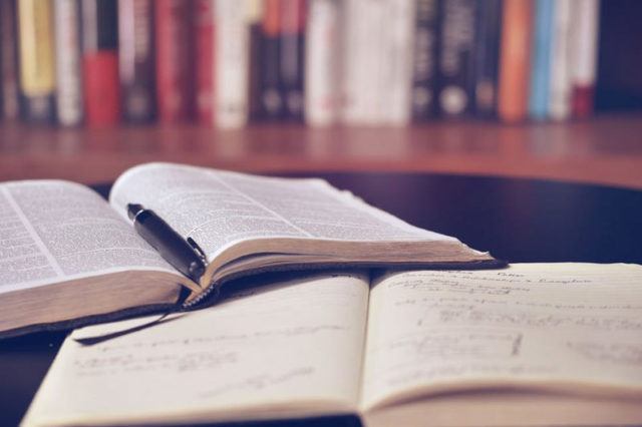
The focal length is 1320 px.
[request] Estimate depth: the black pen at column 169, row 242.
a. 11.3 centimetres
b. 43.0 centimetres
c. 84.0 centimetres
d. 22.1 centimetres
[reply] c.
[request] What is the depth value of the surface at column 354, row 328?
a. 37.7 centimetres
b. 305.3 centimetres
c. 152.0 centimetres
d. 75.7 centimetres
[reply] d.
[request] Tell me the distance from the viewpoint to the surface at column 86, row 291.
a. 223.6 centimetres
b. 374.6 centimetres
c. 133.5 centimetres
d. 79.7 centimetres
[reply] d.
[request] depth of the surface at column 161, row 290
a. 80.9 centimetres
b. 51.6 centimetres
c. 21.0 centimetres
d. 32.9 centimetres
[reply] a.
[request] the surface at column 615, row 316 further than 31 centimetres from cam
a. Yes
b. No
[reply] a.
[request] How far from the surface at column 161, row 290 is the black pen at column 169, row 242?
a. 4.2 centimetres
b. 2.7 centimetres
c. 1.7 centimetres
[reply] a.
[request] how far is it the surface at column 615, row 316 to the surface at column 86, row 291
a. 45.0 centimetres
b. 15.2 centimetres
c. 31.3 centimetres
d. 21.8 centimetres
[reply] c.
